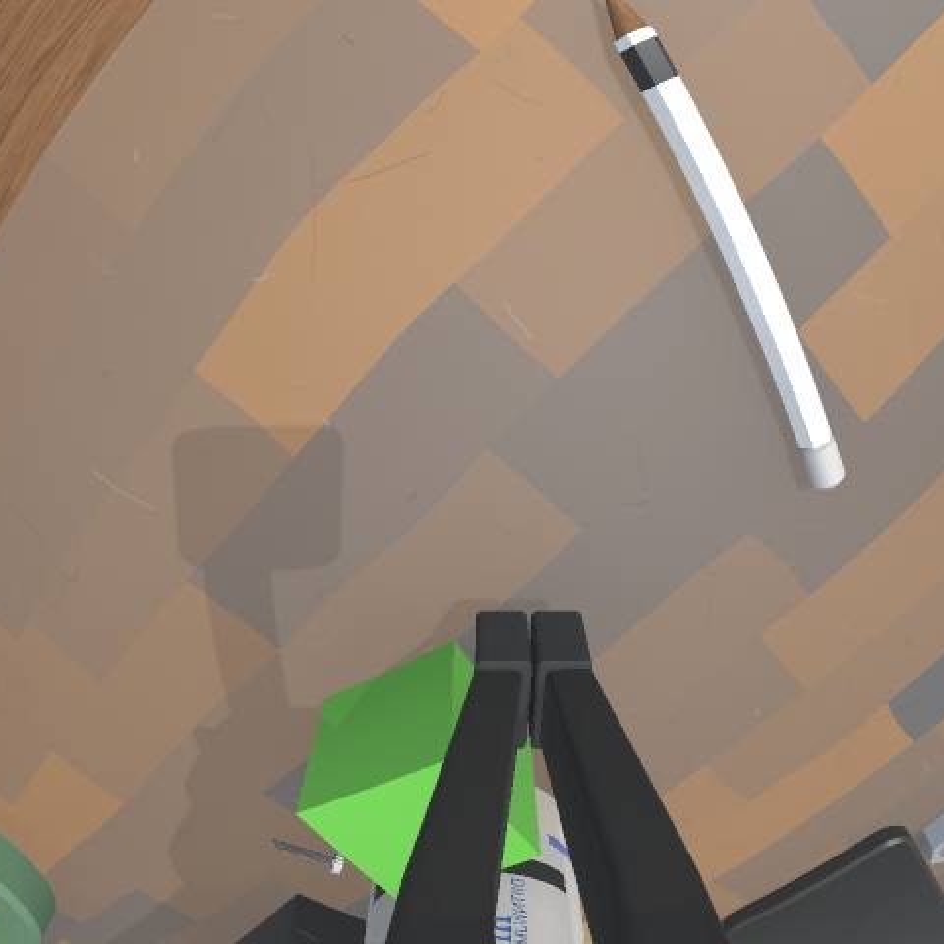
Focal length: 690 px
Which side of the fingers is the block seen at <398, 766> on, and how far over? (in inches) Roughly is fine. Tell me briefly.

I'd say 1 inch to the left.

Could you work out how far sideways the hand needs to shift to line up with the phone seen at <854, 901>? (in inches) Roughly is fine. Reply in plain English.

Roughly 5 inches to the right for the phone seen at <854, 901>.

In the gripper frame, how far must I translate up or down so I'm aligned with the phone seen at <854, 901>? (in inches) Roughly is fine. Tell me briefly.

5 inches down in the wrist view.

